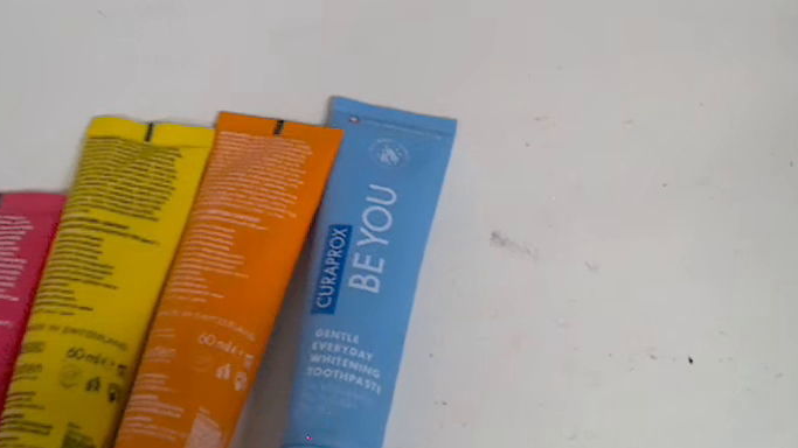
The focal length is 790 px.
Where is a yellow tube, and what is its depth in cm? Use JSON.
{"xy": [138, 174], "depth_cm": 26.4}
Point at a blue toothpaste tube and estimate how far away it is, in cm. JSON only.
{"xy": [379, 203], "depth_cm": 26.1}
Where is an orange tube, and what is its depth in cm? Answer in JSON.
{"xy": [270, 160], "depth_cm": 26.7}
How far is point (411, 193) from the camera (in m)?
0.264
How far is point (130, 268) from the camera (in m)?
0.245
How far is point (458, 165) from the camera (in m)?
0.286
